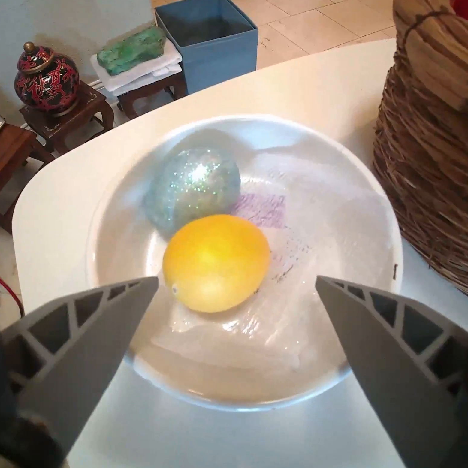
Would you say the yellow egg at (215, 263) is wider than 33 mm?
yes
what's the real distance the yellow egg at (215, 263) to the glittery blue egg at (194, 185)
43 mm
The white bowl is how far from the camera?
134 mm
